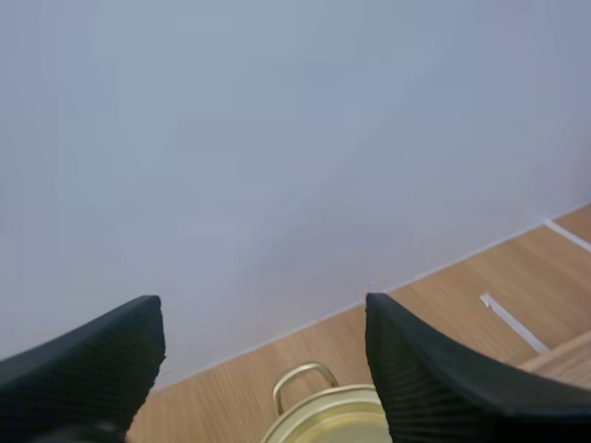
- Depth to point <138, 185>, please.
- About 24.8 cm.
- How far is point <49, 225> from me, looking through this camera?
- Close to 24.1 cm.
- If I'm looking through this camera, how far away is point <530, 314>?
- 39.2 cm from the camera.
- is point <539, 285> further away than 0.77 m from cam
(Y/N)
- N
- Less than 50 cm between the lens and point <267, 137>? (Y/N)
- Y
